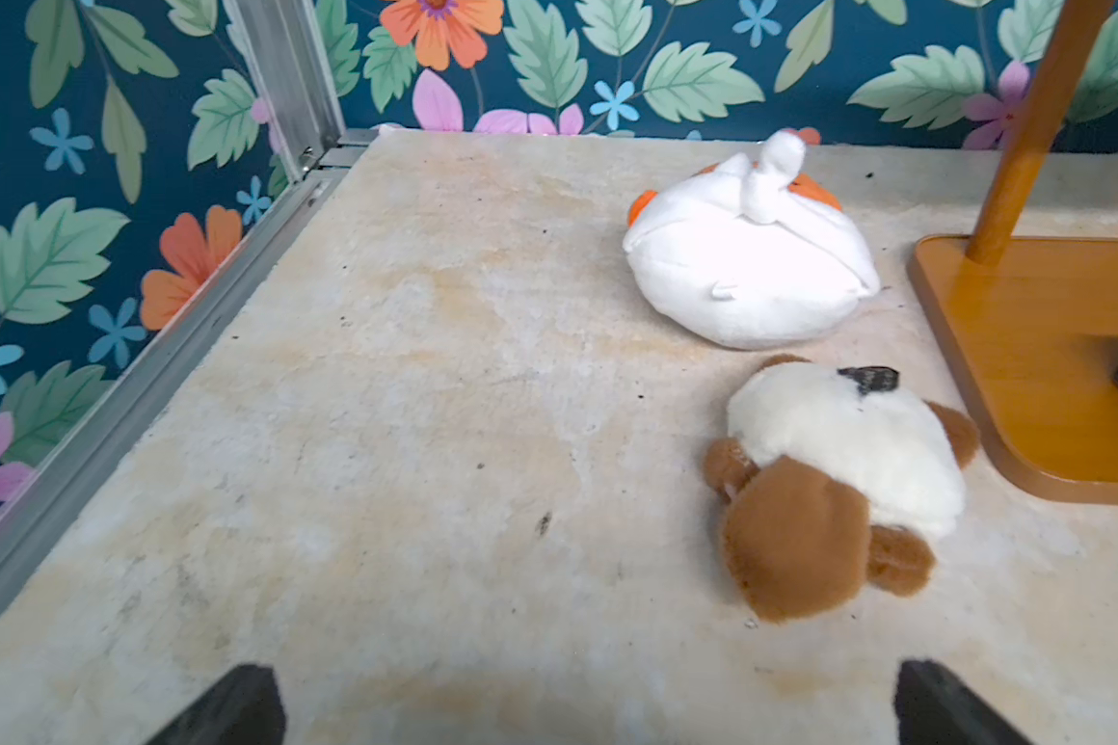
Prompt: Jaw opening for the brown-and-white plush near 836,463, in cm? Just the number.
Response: 6.9

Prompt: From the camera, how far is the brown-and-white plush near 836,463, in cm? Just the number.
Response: 20.0

